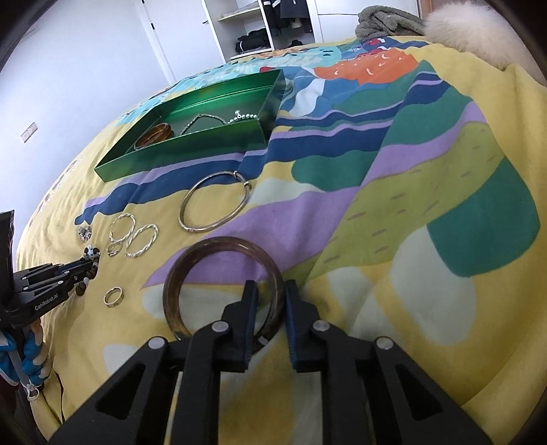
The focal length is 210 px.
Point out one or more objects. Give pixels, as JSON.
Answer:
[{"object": "dark brown bangle", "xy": [191, 270]}]

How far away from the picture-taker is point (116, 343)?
107 millimetres

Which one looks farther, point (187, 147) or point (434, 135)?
point (187, 147)

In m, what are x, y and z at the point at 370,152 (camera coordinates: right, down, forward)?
(0.078, -0.061, 0.143)

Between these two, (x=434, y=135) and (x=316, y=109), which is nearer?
(x=434, y=135)

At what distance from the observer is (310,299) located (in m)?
0.095

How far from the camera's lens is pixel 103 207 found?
0.228m

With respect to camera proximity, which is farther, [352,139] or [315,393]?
[352,139]

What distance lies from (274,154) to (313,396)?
0.174m

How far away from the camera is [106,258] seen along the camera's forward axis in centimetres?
16.7

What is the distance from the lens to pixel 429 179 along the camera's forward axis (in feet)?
0.294

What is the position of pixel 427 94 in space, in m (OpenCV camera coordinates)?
(0.135, -0.117, 0.114)

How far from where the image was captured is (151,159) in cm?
22.6

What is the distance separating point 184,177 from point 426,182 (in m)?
0.213

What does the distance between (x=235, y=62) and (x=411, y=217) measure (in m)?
0.960

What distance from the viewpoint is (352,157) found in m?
0.146

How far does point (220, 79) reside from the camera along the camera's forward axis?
17.99 inches

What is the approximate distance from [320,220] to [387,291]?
0.060m
